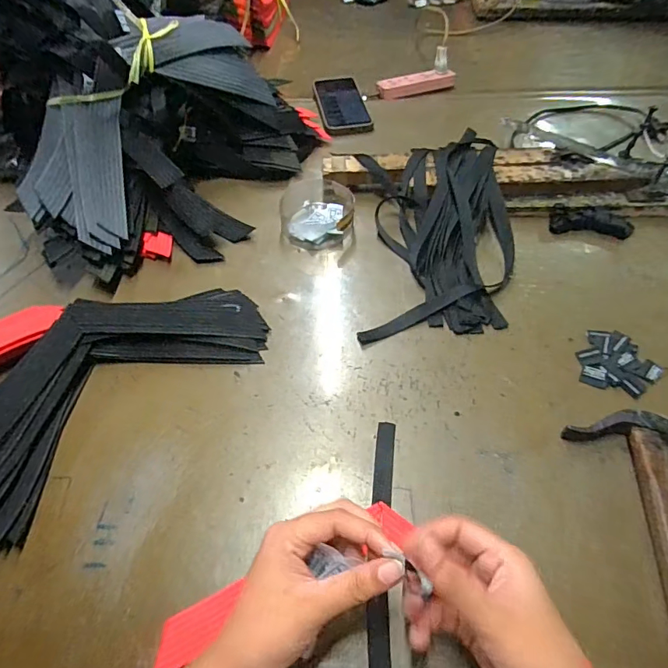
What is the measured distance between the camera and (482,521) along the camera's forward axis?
38.2 centimetres

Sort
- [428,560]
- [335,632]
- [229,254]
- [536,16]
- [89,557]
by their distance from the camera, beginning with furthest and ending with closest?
[536,16] > [229,254] > [89,557] > [335,632] > [428,560]

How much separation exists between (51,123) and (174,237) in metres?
0.177

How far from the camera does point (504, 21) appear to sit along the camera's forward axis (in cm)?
109.6

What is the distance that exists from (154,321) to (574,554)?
0.457 metres

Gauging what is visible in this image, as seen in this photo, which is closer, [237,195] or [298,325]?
[298,325]

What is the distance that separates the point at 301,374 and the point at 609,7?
1.244 meters

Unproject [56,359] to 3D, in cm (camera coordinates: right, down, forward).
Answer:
(-28.1, 2.6, 44.9)

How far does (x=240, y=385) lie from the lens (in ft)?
1.521

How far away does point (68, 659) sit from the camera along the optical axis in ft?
1.085

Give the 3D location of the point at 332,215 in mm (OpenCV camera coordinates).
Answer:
(-2, -162, 606)

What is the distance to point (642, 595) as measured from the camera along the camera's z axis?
0.352m

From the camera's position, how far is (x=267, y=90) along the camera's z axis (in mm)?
636

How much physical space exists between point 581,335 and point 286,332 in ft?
1.079

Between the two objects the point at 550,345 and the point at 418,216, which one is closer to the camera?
the point at 550,345

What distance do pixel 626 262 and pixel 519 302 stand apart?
0.159m

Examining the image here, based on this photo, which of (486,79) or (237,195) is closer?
(237,195)

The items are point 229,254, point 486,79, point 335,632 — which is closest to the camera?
point 335,632

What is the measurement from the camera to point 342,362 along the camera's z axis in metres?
0.475

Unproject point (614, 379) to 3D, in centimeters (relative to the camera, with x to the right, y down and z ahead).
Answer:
(28.5, 4.6, 45.0)

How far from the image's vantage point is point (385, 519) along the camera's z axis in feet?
1.242

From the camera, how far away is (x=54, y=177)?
50.9 centimetres

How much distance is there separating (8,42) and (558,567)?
799 millimetres
